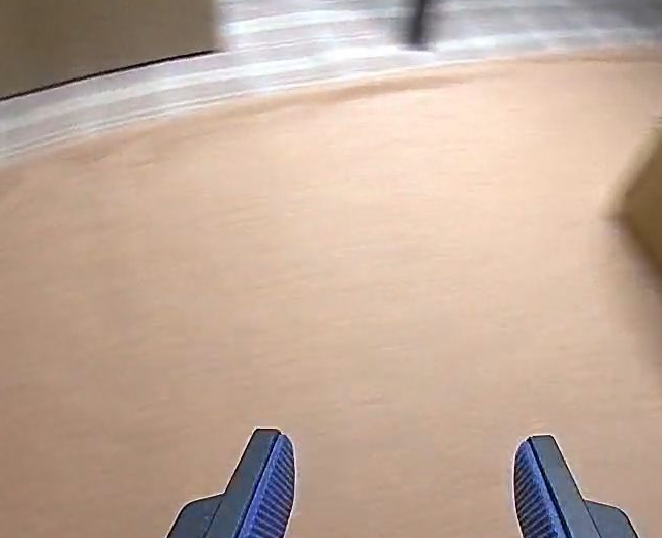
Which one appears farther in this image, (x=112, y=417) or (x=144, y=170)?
(x=144, y=170)

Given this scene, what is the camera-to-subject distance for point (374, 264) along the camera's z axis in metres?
0.268

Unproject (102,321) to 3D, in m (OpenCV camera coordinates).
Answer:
(-0.091, 0.020, 0.242)

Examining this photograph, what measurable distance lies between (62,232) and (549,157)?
242 mm

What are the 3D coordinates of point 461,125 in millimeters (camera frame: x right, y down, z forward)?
(67, -75, 321)

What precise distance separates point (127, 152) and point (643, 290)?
254 mm

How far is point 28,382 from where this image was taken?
224mm

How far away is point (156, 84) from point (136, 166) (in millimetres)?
62

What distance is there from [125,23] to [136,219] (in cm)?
11.7

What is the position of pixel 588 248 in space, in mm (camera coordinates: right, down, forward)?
(122, -10, 285)

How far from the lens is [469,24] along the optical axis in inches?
15.05

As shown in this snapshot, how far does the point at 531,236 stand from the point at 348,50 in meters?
0.155

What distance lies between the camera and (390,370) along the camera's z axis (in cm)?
24.2

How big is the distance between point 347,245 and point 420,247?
0.032 metres

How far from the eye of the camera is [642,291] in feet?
0.899

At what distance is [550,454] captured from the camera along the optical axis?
0.347 feet

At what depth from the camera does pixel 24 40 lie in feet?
0.954

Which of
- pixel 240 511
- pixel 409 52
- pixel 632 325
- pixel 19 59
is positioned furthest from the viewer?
pixel 409 52

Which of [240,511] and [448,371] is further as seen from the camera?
[448,371]

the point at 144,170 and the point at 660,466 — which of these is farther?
the point at 144,170

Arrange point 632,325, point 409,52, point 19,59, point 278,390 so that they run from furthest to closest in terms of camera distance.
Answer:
point 409,52, point 19,59, point 632,325, point 278,390

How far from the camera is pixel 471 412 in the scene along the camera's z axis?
9.26 inches

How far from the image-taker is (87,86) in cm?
31.8
